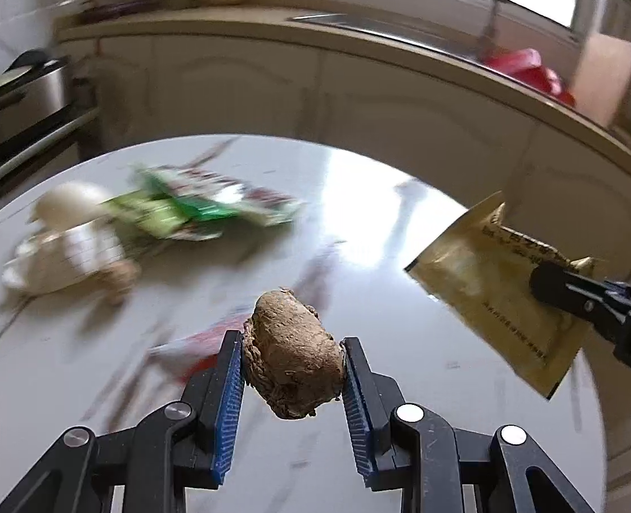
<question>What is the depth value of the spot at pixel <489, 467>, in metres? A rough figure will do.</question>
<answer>~0.07 m</answer>
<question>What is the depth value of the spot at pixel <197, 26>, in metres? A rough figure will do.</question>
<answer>~0.62 m</answer>
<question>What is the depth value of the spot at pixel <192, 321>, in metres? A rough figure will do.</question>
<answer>~0.22 m</answer>
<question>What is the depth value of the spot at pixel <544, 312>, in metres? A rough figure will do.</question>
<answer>~0.15 m</answer>
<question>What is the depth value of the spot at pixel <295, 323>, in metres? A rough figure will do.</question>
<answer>~0.12 m</answer>
